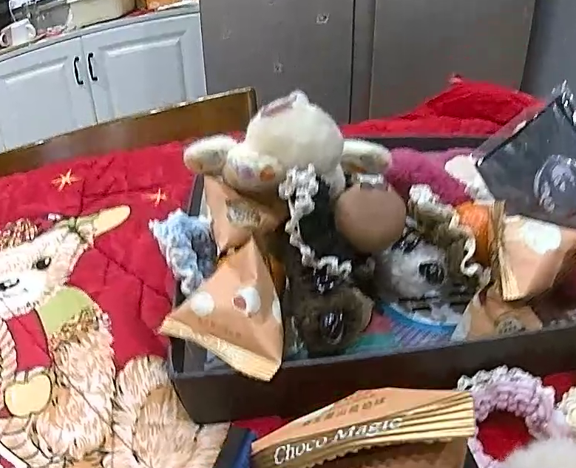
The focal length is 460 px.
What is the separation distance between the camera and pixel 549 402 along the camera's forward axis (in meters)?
0.164

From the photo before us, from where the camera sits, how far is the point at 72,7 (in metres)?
1.403

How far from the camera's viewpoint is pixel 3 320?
0.255m

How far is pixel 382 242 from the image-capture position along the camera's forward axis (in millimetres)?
211

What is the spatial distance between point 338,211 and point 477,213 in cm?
7.7

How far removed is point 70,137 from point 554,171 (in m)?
0.545

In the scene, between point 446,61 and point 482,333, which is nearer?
point 482,333

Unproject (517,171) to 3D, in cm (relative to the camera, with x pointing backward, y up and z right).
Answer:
(-22.2, 3.8, 12.2)

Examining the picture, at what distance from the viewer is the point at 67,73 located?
1.448 metres

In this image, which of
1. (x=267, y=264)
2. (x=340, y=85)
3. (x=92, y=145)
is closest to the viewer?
(x=267, y=264)

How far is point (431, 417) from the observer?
0.280 feet

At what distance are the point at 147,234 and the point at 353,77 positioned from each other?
3.250 feet

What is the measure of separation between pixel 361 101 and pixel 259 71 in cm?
28.8

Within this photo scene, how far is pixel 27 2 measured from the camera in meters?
1.490

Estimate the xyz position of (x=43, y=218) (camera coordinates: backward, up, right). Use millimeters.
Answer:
(-354, 22, -212)

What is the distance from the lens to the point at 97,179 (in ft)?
1.311

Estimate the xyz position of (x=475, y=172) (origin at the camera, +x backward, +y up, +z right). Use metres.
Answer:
(-0.301, 0.047, 0.130)

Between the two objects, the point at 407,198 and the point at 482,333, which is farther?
the point at 407,198

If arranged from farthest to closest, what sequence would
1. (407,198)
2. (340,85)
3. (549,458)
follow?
1. (340,85)
2. (407,198)
3. (549,458)

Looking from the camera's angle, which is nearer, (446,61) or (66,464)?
(66,464)

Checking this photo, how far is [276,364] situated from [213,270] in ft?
0.270

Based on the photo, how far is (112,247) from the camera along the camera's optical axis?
0.312 m

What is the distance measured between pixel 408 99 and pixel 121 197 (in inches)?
39.76
